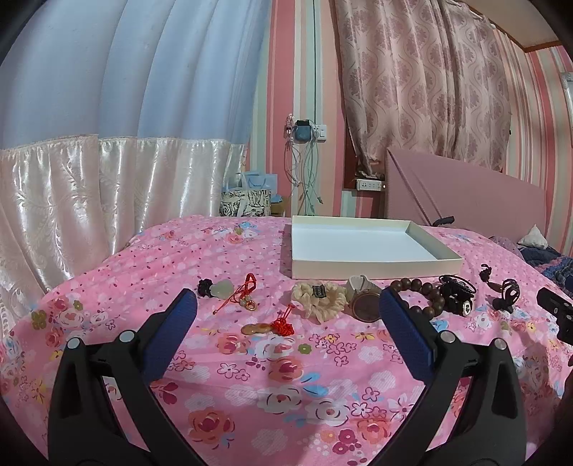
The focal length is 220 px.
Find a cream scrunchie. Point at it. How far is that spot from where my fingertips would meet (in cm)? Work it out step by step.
Where the fingertips would meet: pixel (286, 286), depth ≈ 13.1 cm
Cream scrunchie: pixel (327, 308), depth ≈ 25.1 cm
Forward = object depth − fingertip depth = 25.1 − 13.1 = 12.0 cm
Right of the fingertips ≈ 4.9 cm
Down from the fingertips ≈ 6.0 cm
Straight-line distance = √(forward² + right² + down²) = √(12.0² + 4.9² + 6.0²) = 14.3 cm
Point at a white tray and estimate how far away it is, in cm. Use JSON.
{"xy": [331, 248], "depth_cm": 44.4}
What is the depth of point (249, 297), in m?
0.281
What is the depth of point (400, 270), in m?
0.317
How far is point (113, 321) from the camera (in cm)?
18.9
